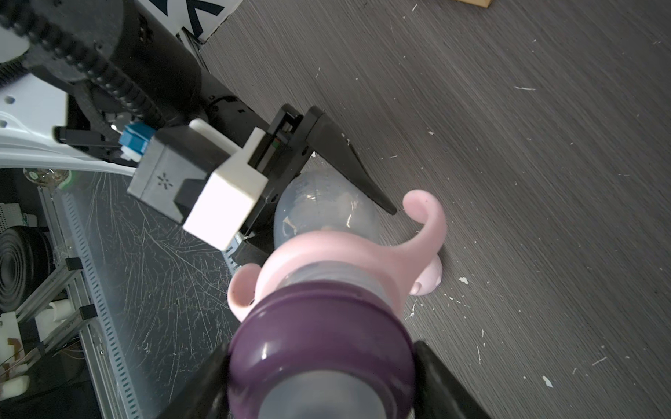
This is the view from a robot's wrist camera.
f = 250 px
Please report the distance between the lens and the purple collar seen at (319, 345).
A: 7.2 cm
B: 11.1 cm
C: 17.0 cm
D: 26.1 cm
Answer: A: 7.2 cm
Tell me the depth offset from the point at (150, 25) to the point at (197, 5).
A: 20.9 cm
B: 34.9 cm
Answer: B: 34.9 cm
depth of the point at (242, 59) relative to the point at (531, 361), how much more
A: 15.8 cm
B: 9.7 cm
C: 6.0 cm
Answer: A: 15.8 cm
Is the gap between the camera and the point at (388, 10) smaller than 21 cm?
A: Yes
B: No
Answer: B: No
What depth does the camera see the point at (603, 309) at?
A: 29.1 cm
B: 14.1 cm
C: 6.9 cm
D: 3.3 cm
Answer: A: 29.1 cm
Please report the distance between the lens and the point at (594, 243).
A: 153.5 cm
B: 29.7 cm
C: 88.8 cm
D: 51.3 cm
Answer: B: 29.7 cm
